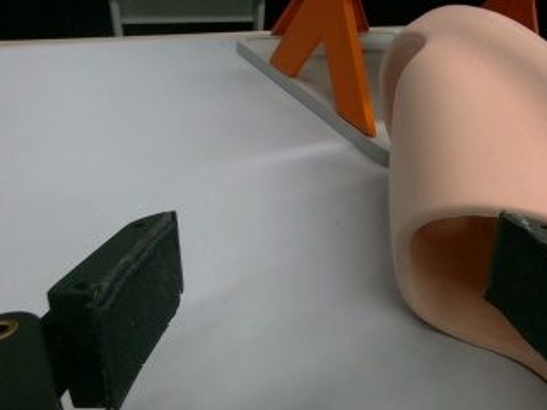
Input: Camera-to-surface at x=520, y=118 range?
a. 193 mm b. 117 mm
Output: b. 117 mm
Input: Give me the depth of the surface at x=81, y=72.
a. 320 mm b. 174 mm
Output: a. 320 mm
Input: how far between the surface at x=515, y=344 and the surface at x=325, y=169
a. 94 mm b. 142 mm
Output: b. 142 mm
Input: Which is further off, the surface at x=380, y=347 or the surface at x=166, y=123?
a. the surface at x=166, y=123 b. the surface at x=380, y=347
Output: a. the surface at x=166, y=123
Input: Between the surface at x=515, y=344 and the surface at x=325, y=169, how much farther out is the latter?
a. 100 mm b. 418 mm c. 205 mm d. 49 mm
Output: a. 100 mm
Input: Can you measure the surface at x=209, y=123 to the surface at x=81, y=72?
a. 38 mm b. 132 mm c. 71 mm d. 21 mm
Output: b. 132 mm
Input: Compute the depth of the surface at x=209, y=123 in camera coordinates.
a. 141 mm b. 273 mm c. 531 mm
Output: b. 273 mm
